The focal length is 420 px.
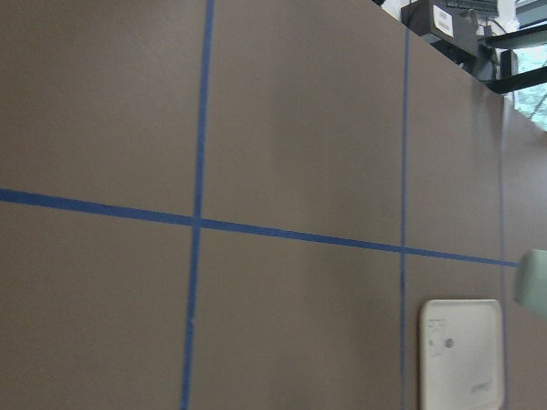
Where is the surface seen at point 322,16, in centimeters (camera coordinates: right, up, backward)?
(7.1, 27.0, -61.1)

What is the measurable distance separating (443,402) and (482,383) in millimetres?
157

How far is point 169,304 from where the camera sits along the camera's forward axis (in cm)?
43.4

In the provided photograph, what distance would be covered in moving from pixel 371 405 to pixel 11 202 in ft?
1.802

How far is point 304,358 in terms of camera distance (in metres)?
0.550

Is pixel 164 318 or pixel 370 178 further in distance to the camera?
pixel 370 178

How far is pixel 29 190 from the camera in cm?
35.9

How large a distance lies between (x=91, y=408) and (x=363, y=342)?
1.279ft

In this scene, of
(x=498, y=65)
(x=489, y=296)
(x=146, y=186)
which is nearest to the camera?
(x=146, y=186)

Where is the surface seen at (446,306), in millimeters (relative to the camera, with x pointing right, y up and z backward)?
(318, -187, -777)

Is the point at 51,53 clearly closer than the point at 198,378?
Yes

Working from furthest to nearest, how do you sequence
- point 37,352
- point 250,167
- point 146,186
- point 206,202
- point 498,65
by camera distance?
point 498,65 → point 250,167 → point 206,202 → point 146,186 → point 37,352

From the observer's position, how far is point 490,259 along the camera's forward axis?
0.920 meters

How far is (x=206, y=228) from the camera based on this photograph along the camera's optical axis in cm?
46.8

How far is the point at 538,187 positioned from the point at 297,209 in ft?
2.938

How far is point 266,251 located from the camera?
520mm

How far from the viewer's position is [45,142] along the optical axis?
36.9 cm

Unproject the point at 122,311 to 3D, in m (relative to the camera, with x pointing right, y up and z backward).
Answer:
(-0.144, -0.102, -0.403)

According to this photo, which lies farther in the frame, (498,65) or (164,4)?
(498,65)

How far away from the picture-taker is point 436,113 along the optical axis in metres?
0.808

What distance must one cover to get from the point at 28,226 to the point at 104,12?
21.4 centimetres

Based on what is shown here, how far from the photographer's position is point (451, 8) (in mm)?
1044

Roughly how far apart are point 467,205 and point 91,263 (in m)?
0.739
